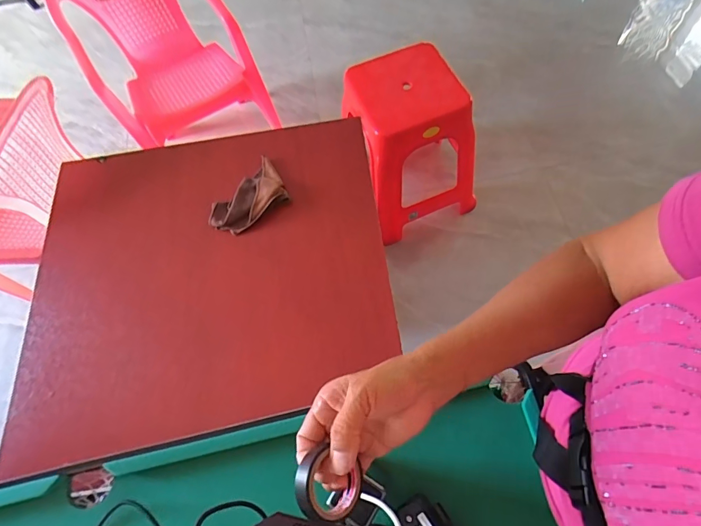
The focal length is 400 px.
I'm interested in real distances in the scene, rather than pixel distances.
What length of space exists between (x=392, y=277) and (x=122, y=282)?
792 mm

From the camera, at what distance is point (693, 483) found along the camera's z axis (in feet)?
0.664

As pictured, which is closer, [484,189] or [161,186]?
[161,186]

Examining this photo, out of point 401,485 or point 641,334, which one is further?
point 401,485

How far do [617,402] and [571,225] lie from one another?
1.329 meters

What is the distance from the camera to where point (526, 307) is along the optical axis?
1.083 feet

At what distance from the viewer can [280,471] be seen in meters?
0.579

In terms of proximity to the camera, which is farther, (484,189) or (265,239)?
(484,189)

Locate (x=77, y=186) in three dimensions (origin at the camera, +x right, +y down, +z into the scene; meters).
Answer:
(-0.599, -0.169, 0.965)

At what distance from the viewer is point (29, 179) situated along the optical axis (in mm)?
1048

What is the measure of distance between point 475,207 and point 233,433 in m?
1.108

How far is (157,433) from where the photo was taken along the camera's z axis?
0.776 m

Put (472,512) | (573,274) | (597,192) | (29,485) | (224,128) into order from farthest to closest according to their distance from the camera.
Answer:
(224,128)
(597,192)
(29,485)
(472,512)
(573,274)

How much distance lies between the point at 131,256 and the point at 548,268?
803 mm

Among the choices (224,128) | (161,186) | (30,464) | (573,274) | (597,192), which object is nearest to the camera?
(573,274)

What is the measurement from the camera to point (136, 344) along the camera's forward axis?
80.9 cm

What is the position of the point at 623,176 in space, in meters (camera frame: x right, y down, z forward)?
(0.945, -0.298, 1.308)

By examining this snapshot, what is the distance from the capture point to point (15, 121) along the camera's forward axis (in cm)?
98.2

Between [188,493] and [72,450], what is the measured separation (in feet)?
0.971

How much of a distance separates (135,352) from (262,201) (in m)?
0.376

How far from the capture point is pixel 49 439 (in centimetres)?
75.5

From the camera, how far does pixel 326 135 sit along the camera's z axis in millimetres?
975

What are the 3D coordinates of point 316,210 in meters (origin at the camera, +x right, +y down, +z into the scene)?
(-0.065, -0.106, 0.831)
